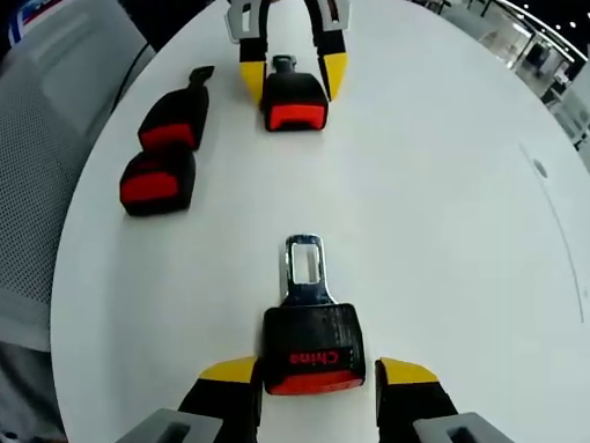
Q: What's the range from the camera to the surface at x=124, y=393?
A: The range from the camera to the surface at x=124, y=393 is 103 millimetres.
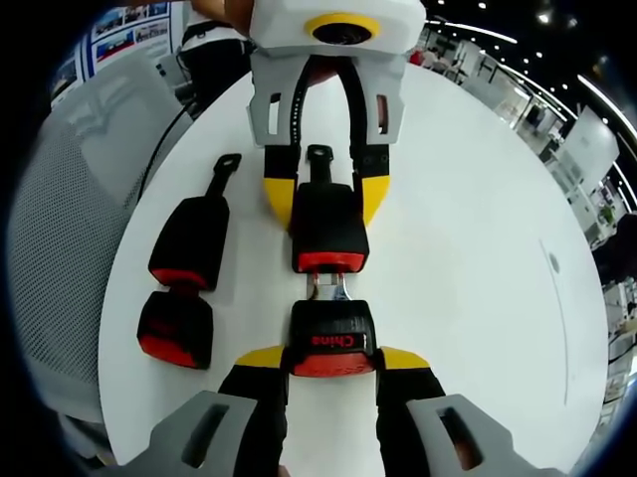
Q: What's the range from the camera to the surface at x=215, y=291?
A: The range from the camera to the surface at x=215, y=291 is 142 millimetres.
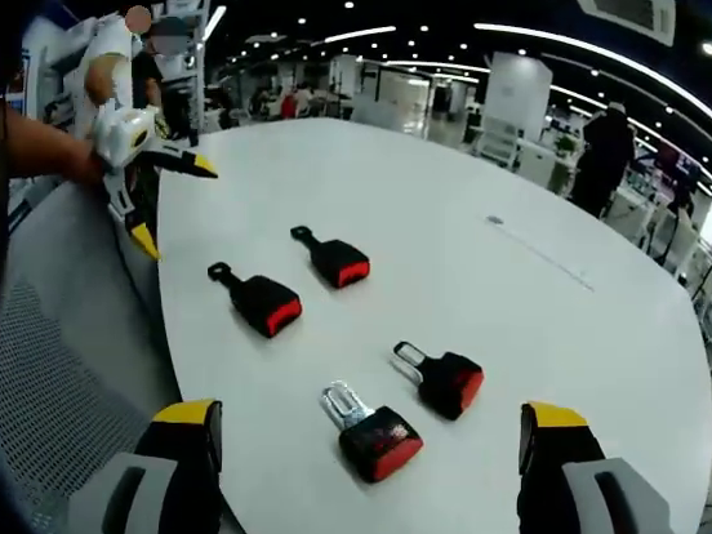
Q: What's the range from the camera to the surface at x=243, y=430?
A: The range from the camera to the surface at x=243, y=430 is 184 millimetres.
